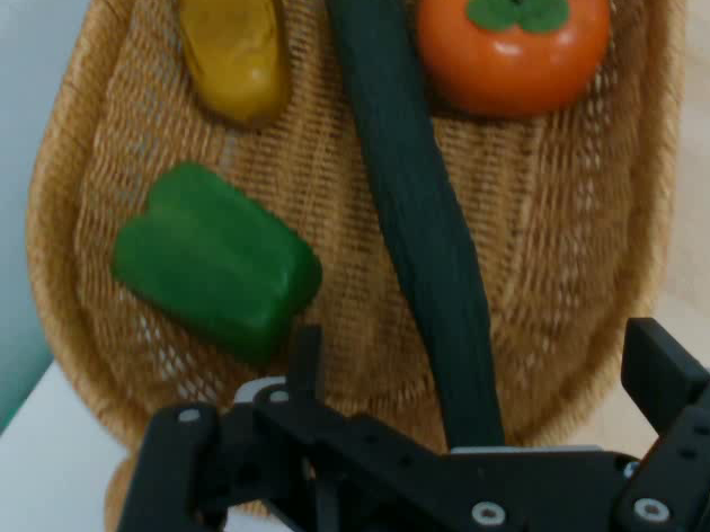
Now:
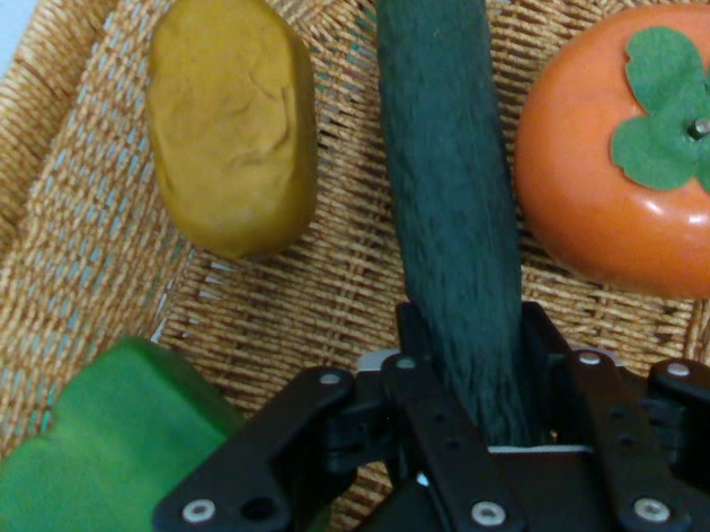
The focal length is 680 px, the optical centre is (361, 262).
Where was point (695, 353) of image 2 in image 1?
[547, 159]
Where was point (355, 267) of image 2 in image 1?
[323, 133]
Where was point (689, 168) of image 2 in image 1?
[513, 21]
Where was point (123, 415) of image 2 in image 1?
[190, 197]
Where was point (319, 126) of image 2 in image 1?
[290, 42]
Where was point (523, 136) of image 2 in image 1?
[420, 14]
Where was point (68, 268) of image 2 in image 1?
[132, 141]
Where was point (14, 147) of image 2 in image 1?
[99, 51]
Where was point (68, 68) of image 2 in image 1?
[125, 3]
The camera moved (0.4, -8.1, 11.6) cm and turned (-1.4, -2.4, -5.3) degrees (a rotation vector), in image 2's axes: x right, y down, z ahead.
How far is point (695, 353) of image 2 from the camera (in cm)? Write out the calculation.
Same point in image 1: (547, 159)
Lens distortion: small
With the camera's turn undone = (547, 159) rotated by (1.4, 2.4, 5.3) degrees = (588, 160)
Parallax in y = 160 - 353 = -193 px
Pixels from centre = 160 - 262 = -102 px
Depth = (focal length * move down - pixels from centre * move ahead) / parallax = (680 * (-8.1) - (-102) * 11.6) / (-193) = (-5508 - (-1183.2)) / (-193) = -4324.8 / (-193) = 22.4 cm
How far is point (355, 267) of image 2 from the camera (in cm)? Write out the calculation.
Same point in image 1: (323, 133)
Lens distortion: small
With the camera's turn undone = (323, 133) rotated by (1.4, 2.4, 5.3) degrees = (364, 114)
Parallax in y = 114 - 267 = -153 px
Pixels from centre = 114 - 262 = -148 px
Depth = (focal length * move down - pixels from centre * move ahead) / parallax = (680 * (-8.1) - (-148) * 11.6) / (-153) = (-5508 - (-1716.8)) / (-153) = -3791.2 / (-153) = 24.8 cm
